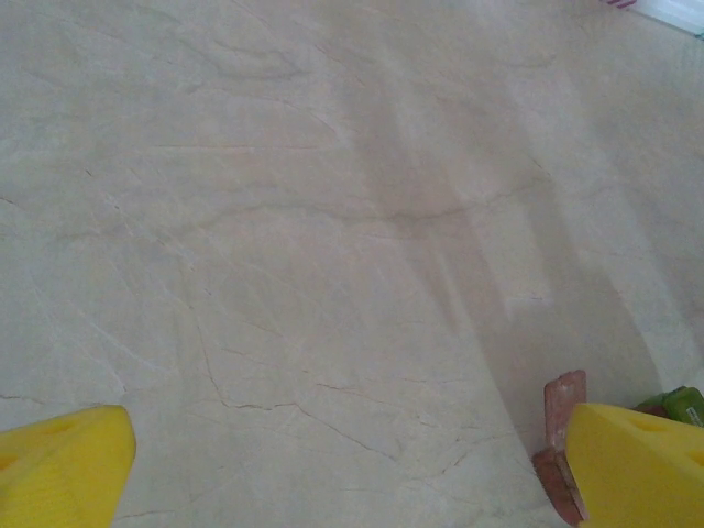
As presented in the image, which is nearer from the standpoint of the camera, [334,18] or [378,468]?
[378,468]

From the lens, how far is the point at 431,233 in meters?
0.29

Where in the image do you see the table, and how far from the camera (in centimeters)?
[330, 220], 27.2 centimeters

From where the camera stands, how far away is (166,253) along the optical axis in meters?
0.24

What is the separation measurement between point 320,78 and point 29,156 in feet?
0.63

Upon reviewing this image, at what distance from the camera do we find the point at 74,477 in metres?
0.07

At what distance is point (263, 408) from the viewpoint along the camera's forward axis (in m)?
0.22

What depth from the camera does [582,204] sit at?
1.087ft

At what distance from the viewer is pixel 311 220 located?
26.8cm

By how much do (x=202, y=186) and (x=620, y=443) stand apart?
0.791 feet

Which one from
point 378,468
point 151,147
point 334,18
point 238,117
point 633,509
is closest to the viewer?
point 633,509

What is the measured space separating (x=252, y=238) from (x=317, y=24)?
19.7 centimetres

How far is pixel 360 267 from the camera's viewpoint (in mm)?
264

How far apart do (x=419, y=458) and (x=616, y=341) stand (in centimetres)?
16.3

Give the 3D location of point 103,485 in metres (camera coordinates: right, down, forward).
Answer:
(-0.046, 0.042, 0.081)

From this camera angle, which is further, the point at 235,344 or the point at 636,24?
the point at 636,24

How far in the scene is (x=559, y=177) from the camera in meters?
0.34

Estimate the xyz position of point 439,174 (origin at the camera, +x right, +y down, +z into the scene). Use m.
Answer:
(0.067, -0.065, 0.308)
